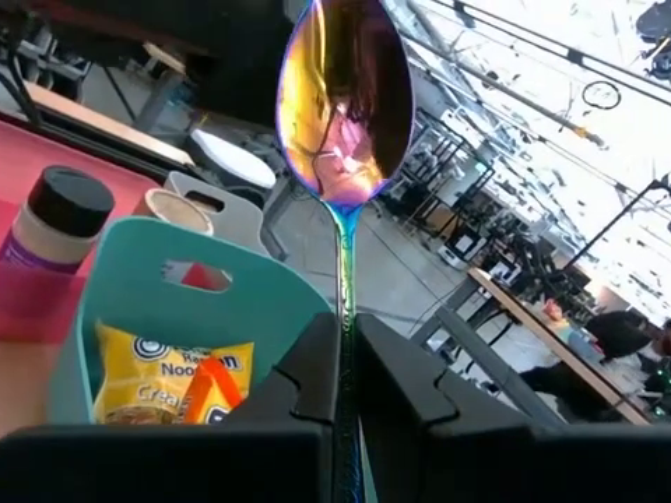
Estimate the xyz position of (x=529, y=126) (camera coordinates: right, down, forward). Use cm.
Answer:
(191.1, -124.3, 463.5)

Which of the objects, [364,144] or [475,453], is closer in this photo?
[475,453]

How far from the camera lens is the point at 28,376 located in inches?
10.59

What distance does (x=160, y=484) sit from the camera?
3.5 centimetres

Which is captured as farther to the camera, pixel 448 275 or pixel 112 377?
pixel 448 275

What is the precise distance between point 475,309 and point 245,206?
250.6cm

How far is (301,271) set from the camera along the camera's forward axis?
10.599 ft

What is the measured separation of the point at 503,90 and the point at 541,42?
26.73 inches

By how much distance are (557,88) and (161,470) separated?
201.77 inches

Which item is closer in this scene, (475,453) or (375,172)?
(475,453)

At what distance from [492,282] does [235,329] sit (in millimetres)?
2361

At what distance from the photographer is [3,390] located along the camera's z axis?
0.251 meters

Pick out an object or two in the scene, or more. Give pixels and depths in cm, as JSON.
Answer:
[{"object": "yellow noodle packet", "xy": [175, 369], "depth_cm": 27.9}, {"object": "iridescent spoon", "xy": [343, 104], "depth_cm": 10.9}]

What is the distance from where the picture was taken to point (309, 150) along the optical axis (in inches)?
4.23

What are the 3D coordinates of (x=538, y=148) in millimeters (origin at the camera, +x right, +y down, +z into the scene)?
(1989, -1011, 4598)

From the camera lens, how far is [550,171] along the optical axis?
4.546 metres

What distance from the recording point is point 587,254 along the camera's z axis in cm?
390.7

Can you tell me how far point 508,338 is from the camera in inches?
117.22
